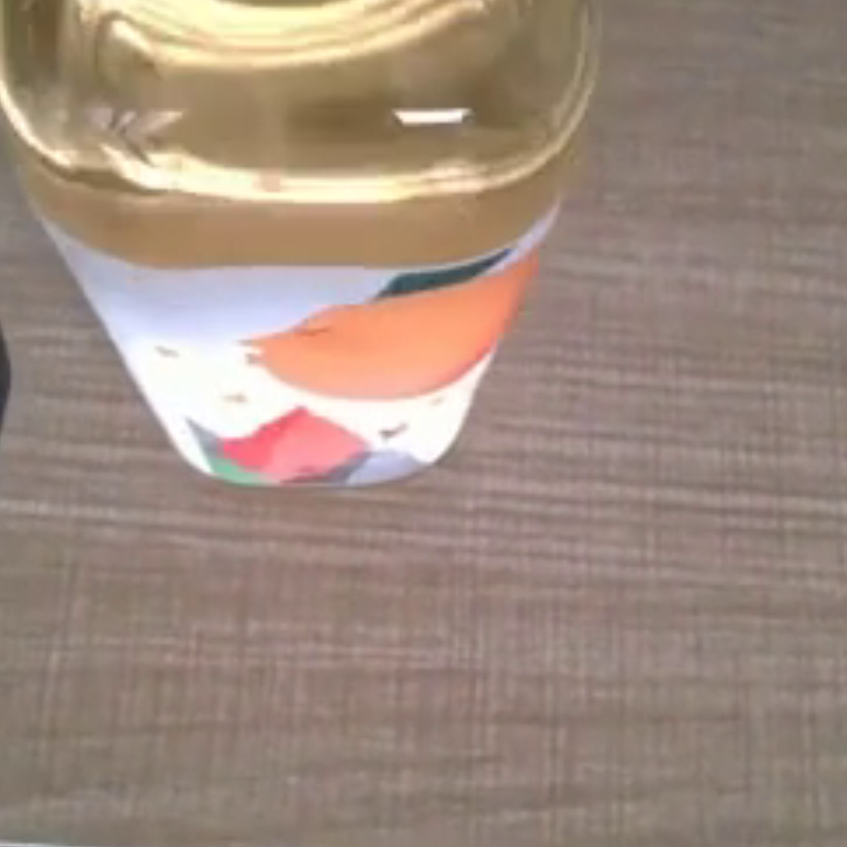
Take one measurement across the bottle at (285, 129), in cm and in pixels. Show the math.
Real size ~ 5.5 cm
Opposite edges: (8, 129), (575, 129)
Size in the image = 575 - 8 = 567 px
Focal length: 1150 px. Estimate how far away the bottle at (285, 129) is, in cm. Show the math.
Distance from the camera = focal length * real size / size in the image = 1150 * 5.5 / 567 = 11.2 cm
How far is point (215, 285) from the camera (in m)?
0.120
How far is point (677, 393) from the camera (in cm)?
24.6
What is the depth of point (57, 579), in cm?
23.4
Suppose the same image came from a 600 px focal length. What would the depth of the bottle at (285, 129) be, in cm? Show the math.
Distance from the camera = focal length * real size / size in the image = 600 * 5.5 / 567 = 5.8 cm
